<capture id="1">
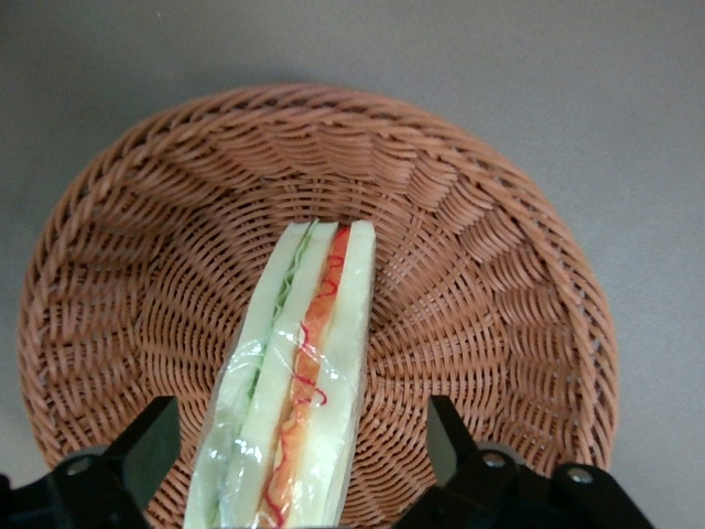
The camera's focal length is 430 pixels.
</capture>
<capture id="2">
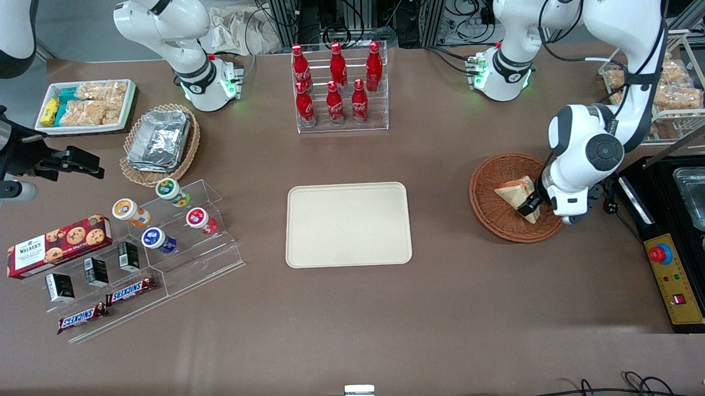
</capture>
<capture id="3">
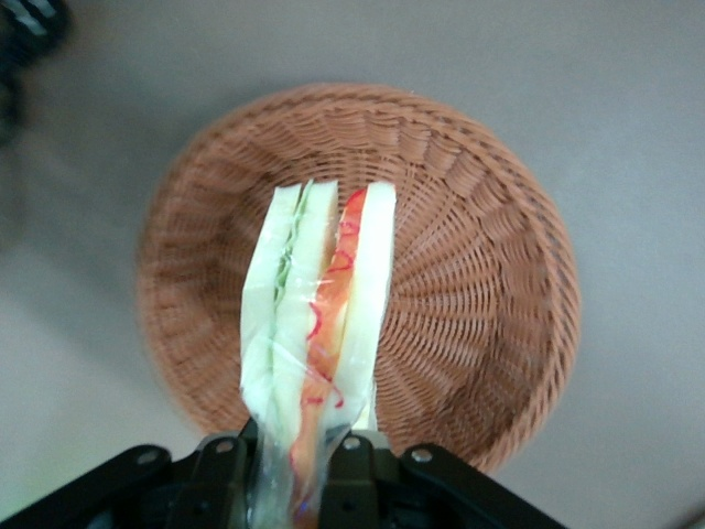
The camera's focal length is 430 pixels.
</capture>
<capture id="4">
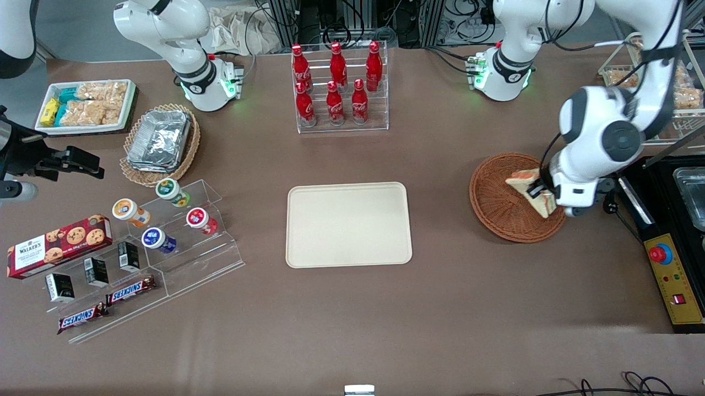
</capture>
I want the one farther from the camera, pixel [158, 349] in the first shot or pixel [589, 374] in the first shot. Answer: pixel [158, 349] in the first shot
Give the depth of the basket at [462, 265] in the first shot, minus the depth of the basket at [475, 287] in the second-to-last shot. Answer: -3.0 inches
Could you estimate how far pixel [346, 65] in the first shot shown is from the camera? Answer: 8.8 inches
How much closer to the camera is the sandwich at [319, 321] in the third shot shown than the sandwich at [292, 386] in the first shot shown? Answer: 1.2 inches
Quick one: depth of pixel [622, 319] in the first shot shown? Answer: 9.2 inches
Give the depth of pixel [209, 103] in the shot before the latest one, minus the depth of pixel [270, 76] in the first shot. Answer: 3.1 inches
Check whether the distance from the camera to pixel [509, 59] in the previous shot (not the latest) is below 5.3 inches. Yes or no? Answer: no
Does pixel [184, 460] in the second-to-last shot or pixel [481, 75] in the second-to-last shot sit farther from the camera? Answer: pixel [481, 75] in the second-to-last shot
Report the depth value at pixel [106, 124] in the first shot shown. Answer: 9.6 inches
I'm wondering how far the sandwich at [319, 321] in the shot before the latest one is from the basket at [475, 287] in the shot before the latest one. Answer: 7.8 inches
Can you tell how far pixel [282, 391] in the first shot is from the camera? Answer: 6.3 inches
